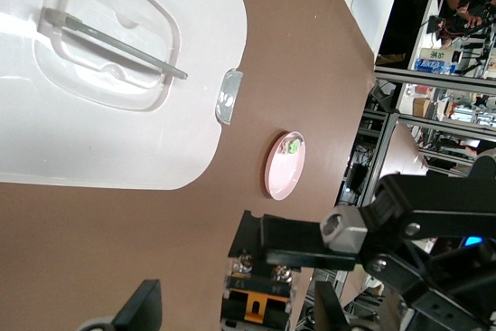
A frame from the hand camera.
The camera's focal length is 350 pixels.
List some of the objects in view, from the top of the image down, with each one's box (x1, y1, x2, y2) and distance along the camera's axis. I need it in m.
- pink plate: [265, 132, 305, 200], 0.890 m
- green small object: [288, 139, 300, 154], 0.895 m

